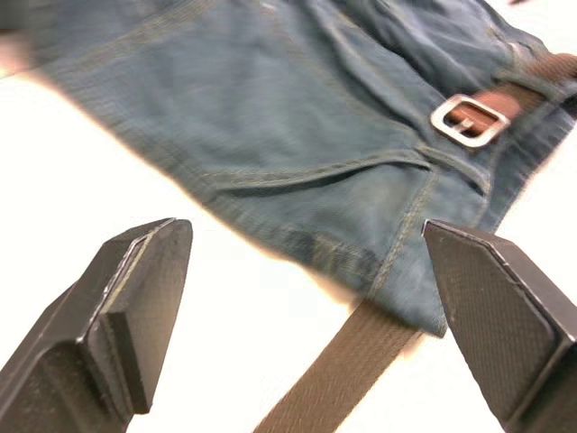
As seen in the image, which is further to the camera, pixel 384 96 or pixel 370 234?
pixel 384 96

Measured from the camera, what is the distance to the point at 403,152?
0.234 meters

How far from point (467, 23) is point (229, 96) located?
10.94 inches

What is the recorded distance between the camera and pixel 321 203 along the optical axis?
0.685ft

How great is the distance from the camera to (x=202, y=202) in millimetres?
198

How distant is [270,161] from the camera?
218 millimetres

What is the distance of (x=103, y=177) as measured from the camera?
7.69 inches

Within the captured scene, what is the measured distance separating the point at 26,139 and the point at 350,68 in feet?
0.727

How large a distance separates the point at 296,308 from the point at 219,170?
0.089 meters

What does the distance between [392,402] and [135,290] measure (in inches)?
6.43

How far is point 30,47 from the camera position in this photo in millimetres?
209

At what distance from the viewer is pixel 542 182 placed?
11.23 inches

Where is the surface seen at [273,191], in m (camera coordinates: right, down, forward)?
(-0.007, -0.014, 0.208)

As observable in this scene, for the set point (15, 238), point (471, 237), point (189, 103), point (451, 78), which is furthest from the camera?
point (451, 78)

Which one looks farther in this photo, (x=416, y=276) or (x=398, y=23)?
(x=398, y=23)

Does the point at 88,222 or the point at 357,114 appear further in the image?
the point at 357,114

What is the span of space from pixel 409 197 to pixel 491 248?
0.148 meters

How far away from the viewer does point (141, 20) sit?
0.804ft

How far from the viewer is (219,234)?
196 millimetres

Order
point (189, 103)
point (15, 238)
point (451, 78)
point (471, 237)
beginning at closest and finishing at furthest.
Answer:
point (471, 237), point (15, 238), point (189, 103), point (451, 78)

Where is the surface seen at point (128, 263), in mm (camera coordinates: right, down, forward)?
(-30, 9, 69)

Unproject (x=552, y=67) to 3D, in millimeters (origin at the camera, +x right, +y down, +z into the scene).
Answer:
(234, -131, 307)

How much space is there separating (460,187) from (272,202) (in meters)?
0.122
